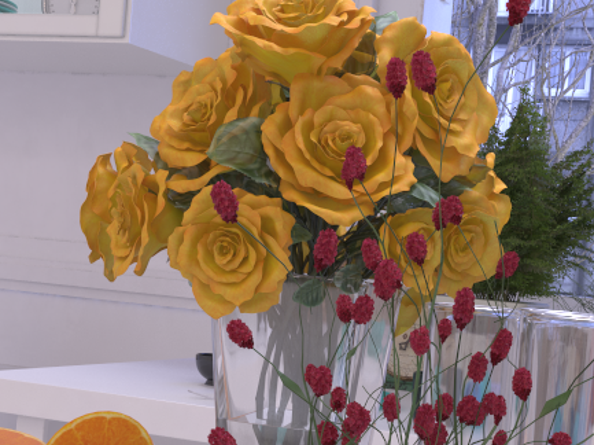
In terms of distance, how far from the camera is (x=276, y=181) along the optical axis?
1.86 feet

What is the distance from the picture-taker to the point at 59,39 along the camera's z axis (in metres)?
2.62

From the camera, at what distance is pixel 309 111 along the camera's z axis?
57cm

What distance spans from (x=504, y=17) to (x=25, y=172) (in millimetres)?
3533

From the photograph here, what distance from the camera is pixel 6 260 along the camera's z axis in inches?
122

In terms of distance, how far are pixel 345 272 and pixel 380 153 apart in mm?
73

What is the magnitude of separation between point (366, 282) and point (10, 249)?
2603 millimetres

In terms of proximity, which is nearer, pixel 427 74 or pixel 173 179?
pixel 427 74

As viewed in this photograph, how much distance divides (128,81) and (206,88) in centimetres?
242

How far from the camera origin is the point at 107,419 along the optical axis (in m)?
0.77

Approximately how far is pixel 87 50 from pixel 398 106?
86.5 inches

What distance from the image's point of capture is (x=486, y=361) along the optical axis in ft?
1.33

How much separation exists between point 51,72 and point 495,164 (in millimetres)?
1412

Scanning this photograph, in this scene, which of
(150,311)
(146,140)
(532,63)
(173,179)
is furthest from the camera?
(532,63)

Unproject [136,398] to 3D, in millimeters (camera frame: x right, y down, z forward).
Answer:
(-224, 249, 1737)

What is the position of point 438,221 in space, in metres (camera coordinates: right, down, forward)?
(0.05, 0.00, 0.45)

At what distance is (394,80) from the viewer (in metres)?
0.39

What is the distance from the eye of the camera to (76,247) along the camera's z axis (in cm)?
304

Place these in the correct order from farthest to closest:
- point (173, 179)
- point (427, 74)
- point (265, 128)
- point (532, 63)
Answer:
point (532, 63)
point (173, 179)
point (265, 128)
point (427, 74)

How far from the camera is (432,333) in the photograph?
0.58 m

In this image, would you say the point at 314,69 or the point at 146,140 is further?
the point at 146,140

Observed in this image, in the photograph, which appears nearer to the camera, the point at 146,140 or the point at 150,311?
the point at 146,140

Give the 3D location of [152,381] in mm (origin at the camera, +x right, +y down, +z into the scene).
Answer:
(-227, 253, 1960)
